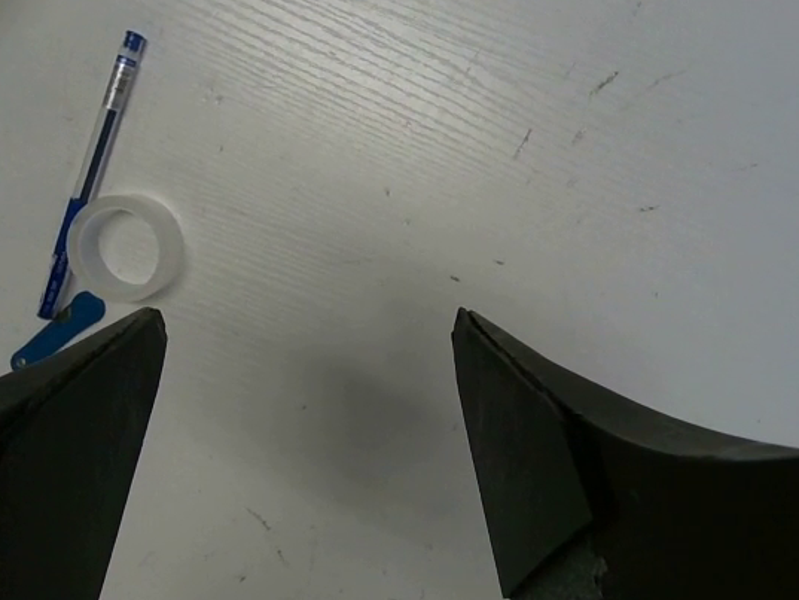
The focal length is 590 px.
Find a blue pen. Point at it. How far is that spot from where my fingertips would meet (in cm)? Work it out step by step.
Where the fingertips would meet: pixel (307, 325), depth ≈ 14.9 cm
Blue pen: pixel (128, 58), depth ≈ 27.4 cm
Forward = object depth − fingertip depth = 27.4 − 14.9 = 12.5 cm
Right of the fingertips ≈ -9.0 cm
Down from the fingertips ≈ -11.2 cm
Total distance = √(forward² + right² + down²) = √(12.5² + (-9.0)² + (-11.2)²) = 19.0 cm
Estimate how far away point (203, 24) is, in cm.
27.1
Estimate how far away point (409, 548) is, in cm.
30.0
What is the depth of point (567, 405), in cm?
8.6
